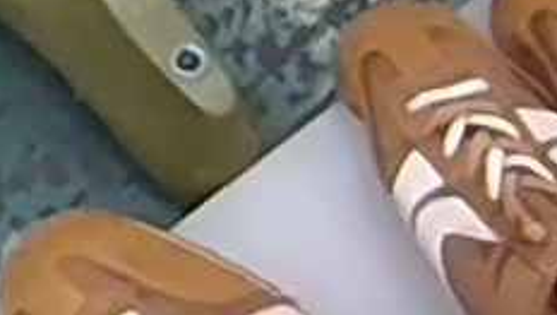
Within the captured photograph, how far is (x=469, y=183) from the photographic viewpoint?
62.6 centimetres

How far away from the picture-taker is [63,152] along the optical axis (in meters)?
0.728

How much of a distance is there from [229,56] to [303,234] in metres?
0.126

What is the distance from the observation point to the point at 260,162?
2.244 ft

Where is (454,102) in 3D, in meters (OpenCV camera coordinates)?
(0.078, -0.024, 0.649)

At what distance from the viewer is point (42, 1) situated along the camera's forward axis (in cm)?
68.9

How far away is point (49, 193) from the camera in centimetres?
71.8

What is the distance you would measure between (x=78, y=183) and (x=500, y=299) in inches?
8.91

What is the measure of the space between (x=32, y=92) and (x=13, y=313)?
0.519 ft

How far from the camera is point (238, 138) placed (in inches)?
27.49

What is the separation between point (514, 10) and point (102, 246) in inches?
9.05

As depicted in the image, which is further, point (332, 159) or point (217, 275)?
point (332, 159)

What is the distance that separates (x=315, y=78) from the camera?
2.466 ft

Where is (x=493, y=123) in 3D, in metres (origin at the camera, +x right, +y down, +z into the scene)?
(0.094, -0.015, 0.645)

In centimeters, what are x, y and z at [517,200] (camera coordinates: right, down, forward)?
(9.9, 1.8, 61.1)

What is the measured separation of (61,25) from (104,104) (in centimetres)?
4.4

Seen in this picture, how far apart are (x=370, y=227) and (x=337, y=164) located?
1.32 inches

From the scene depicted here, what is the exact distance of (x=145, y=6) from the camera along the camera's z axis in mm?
654

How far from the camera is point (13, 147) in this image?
2.385 ft
